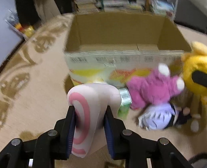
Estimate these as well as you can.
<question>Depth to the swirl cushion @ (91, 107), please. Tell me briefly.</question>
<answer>The camera sees the swirl cushion @ (91, 107) at a depth of 103 millimeters.</answer>
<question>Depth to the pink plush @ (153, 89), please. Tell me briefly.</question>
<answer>The camera sees the pink plush @ (153, 89) at a depth of 183 millimeters.</answer>
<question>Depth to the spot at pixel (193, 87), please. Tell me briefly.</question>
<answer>The camera sees the spot at pixel (193, 87) at a depth of 163 millimeters.</answer>
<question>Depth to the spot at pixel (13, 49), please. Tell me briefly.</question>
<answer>The camera sees the spot at pixel (13, 49) at a depth of 978 millimeters.</answer>
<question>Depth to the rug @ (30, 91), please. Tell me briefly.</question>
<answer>The camera sees the rug @ (30, 91) at a depth of 270 millimeters.</answer>
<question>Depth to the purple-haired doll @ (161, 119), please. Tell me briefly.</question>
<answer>The camera sees the purple-haired doll @ (161, 119) at a depth of 177 millimeters.</answer>
